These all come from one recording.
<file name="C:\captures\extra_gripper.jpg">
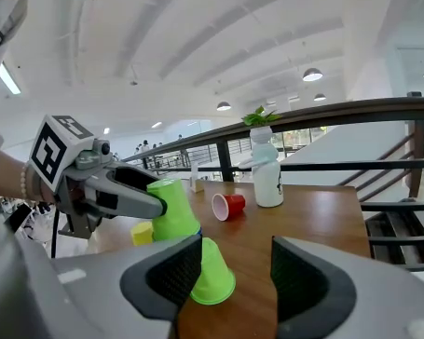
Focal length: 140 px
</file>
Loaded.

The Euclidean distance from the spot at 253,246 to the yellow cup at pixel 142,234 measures 0.7 feet.
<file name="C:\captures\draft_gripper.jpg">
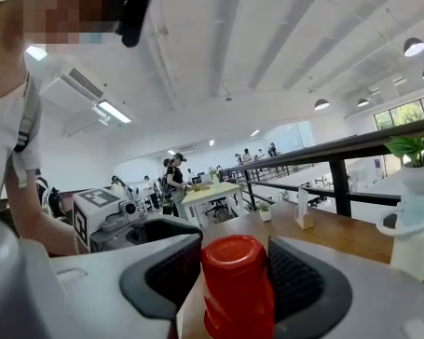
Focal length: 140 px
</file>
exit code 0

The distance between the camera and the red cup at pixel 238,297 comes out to 0.3 feet.
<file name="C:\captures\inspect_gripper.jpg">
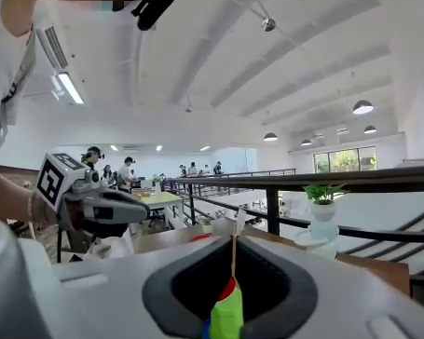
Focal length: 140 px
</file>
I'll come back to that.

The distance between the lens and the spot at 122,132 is 13.6 feet.
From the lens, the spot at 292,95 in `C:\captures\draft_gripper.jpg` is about 14.1 feet away.
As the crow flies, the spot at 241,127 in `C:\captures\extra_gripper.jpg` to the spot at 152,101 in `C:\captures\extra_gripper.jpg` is 15.6 feet.
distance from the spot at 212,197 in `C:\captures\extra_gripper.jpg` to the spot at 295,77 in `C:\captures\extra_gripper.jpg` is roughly 19.0 feet
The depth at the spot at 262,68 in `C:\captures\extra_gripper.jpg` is 13.1 feet.
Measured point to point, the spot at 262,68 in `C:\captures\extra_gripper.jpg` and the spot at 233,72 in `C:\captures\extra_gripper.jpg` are 3.4 feet apart.
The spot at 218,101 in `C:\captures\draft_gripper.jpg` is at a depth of 15.1 feet.
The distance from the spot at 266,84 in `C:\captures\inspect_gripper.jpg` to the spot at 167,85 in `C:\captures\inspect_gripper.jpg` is 9.7 feet.
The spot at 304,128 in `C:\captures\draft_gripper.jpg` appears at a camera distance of 14.2 feet.
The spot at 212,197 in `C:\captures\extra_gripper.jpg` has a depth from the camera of 1.9 feet.
